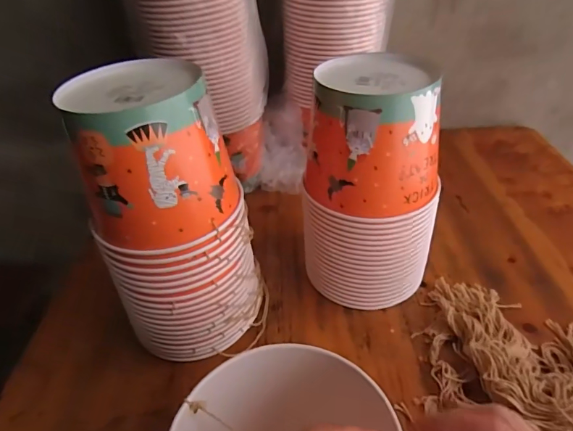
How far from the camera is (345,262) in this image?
0.510m

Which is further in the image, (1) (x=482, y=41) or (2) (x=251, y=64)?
(1) (x=482, y=41)

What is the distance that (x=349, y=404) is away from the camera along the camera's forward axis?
35.8cm

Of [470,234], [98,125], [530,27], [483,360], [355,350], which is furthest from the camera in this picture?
[530,27]

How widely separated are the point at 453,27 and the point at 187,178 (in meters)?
0.675

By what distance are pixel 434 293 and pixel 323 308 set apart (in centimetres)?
14.5

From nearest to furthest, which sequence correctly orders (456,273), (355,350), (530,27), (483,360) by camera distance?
(483,360)
(355,350)
(456,273)
(530,27)

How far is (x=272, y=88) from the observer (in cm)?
80.1

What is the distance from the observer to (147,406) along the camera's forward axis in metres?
0.455

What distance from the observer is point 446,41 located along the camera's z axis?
818 mm

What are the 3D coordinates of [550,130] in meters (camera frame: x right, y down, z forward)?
(0.567, -0.181, 0.906)

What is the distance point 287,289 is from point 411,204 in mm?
214

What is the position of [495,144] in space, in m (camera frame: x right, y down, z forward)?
(0.421, -0.142, 0.847)

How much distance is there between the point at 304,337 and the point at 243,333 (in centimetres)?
7.6

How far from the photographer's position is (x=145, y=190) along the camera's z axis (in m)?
0.364

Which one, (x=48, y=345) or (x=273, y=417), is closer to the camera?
(x=273, y=417)

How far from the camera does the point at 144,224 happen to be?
38.4 cm

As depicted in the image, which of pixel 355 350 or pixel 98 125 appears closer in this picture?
pixel 98 125

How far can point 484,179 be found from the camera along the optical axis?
0.752 m

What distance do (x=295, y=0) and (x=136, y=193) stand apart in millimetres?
433

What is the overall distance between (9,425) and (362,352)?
0.386m

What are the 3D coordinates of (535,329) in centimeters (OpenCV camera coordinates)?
(29.5, 13.5, 49.9)

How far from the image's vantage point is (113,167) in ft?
1.156
